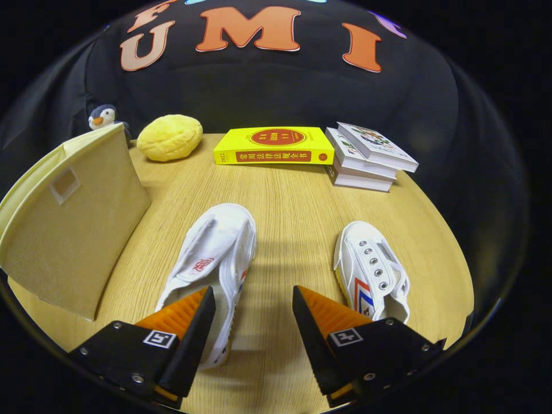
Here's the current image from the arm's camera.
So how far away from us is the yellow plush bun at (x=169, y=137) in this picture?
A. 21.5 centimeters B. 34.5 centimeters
B

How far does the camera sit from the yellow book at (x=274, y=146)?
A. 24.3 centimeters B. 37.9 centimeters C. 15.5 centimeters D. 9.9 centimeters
B

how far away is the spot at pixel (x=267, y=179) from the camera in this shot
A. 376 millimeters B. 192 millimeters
A

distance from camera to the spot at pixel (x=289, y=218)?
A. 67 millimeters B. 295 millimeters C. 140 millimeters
B

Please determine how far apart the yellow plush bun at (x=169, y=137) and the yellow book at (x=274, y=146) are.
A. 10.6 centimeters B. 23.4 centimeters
B

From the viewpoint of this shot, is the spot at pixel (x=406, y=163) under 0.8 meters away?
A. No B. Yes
B

